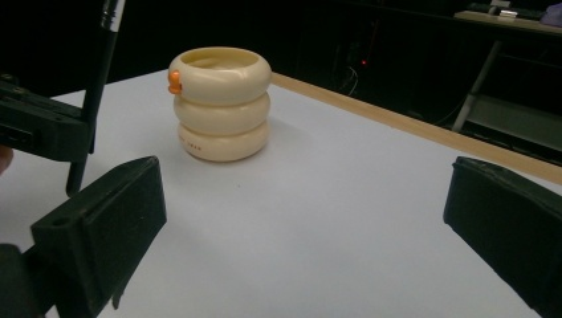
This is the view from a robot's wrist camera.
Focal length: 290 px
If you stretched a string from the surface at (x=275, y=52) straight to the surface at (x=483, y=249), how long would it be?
56.7 in

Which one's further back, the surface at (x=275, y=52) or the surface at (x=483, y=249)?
the surface at (x=275, y=52)

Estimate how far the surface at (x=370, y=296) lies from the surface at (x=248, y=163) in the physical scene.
6.8 in

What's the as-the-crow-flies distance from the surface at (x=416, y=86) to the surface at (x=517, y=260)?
64.9 in

